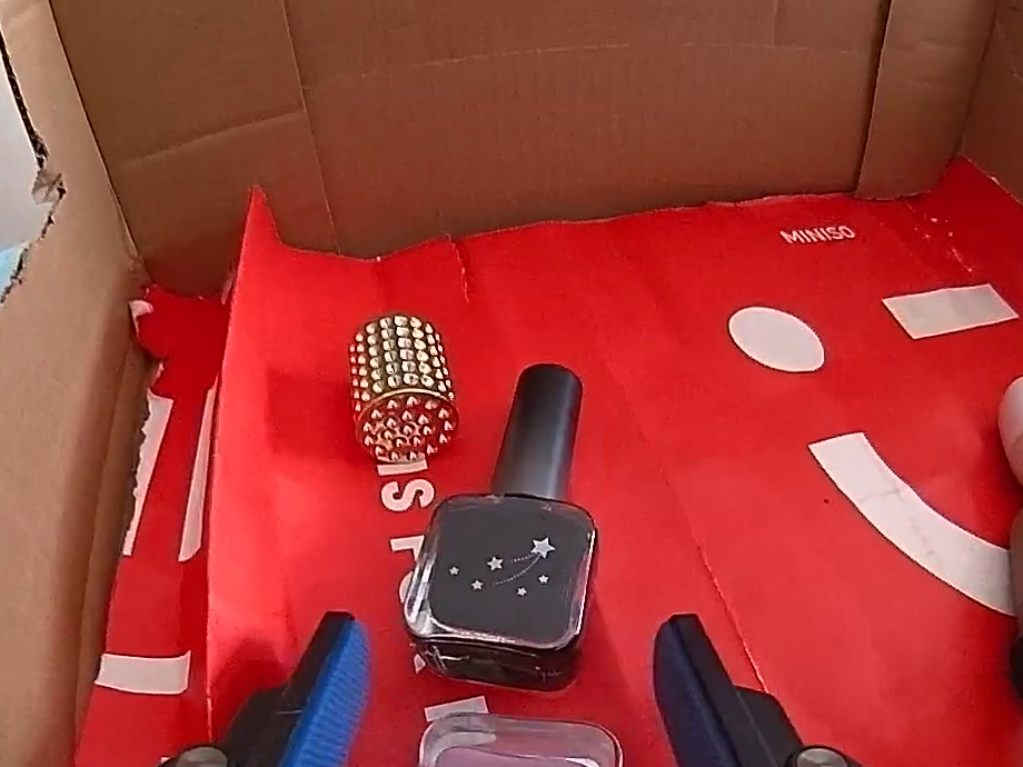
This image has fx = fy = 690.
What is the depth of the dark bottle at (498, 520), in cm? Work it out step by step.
Physical span ≈ 3.2 cm
Edges: (435, 511), (595, 535)
Span in pixels = √((595 - 435)² + (535 - 511)²) = 162 px
Depth = focal length · physical span / span in pixels = 690 · 3.2 / 162 = 13.6 cm
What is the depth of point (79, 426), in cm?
14.8
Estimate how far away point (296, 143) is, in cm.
19.2
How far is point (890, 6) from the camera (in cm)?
18.5
